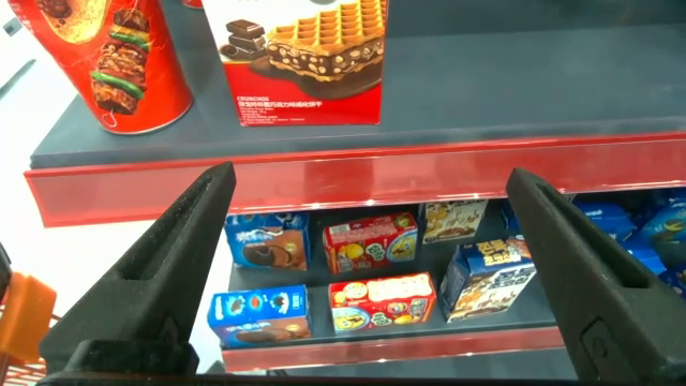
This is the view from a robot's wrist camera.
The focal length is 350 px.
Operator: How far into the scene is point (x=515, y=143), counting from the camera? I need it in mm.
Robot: The photo places point (x=515, y=143) at a depth of 220 millimeters.
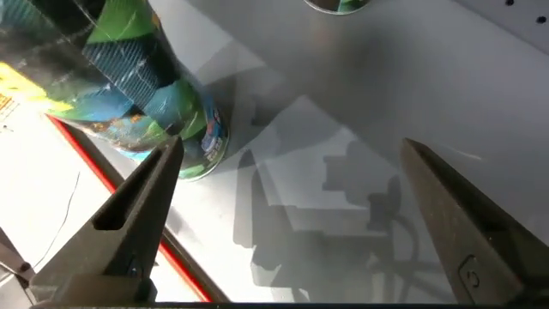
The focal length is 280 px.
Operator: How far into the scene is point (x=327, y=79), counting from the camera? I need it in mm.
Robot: The photo places point (x=327, y=79) at a depth of 233 millimeters.
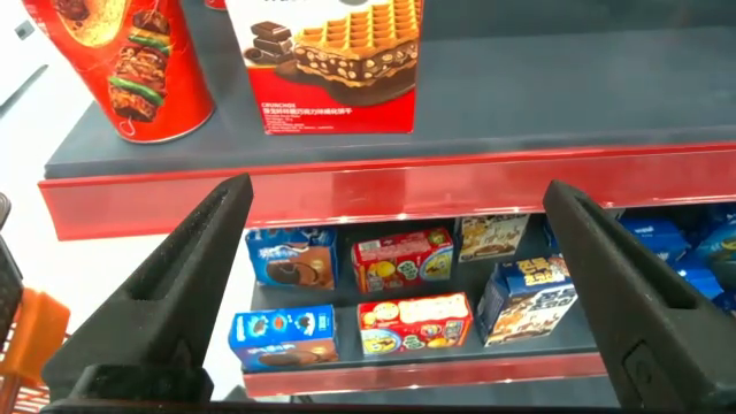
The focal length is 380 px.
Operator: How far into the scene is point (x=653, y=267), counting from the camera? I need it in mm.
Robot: The photo places point (x=653, y=267) at a depth of 87 millimeters.
